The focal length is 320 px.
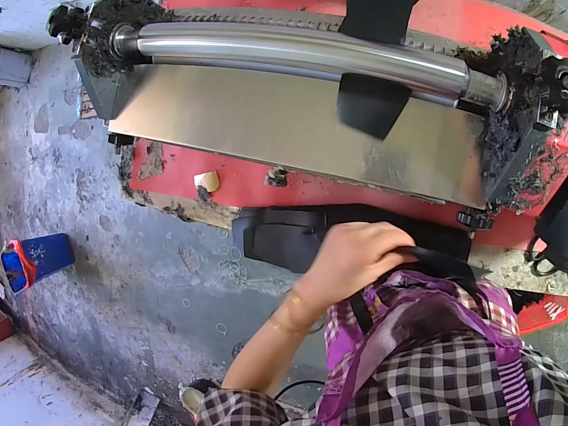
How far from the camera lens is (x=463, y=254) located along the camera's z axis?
1.567 ft

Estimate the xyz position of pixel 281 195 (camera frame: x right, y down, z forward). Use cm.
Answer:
(-0.4, -3.1, 55.5)

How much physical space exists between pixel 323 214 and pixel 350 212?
0.043 metres

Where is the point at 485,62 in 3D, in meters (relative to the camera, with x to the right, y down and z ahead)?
(0.235, -0.180, 0.296)

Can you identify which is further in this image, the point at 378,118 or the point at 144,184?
the point at 144,184

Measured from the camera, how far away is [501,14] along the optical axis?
0.389 m

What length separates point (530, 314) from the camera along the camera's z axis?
101.0 cm

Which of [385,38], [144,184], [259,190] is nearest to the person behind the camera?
[385,38]

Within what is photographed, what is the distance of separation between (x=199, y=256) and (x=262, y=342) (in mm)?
1145

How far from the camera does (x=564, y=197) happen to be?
0.785 ft

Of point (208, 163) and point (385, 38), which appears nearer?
point (385, 38)

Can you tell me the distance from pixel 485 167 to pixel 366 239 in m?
0.155

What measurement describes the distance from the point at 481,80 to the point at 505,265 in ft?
1.222

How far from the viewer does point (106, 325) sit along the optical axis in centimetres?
166.5

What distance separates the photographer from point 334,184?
52.4 cm

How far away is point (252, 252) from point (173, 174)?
0.218 metres

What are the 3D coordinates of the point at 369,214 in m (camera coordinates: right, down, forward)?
(0.135, 0.003, 0.496)

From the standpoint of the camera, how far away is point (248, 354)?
354 millimetres

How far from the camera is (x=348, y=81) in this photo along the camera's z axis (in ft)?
1.027

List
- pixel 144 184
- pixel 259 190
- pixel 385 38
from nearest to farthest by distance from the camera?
pixel 385 38, pixel 259 190, pixel 144 184

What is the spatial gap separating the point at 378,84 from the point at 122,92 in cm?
35.3

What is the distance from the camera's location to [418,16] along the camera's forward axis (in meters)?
0.433
